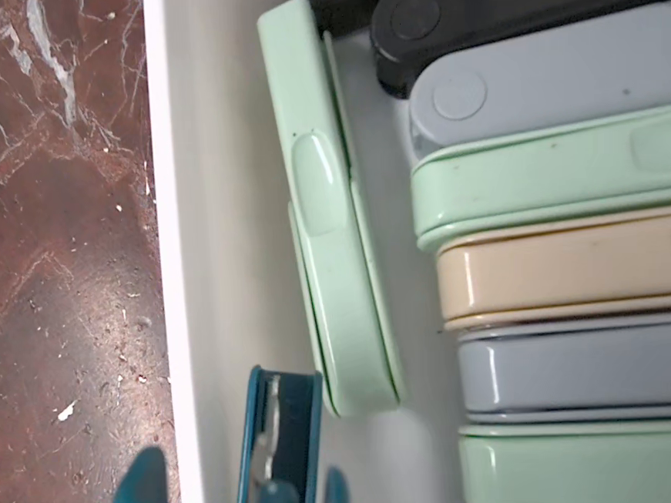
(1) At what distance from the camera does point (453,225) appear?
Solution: 18.2 cm
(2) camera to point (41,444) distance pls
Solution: 22.3 cm
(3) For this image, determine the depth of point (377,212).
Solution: 22.0 cm
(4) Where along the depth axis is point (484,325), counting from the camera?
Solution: 17.5 cm
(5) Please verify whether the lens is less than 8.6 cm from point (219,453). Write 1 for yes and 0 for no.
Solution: 0
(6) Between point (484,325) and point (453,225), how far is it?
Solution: 3.2 cm
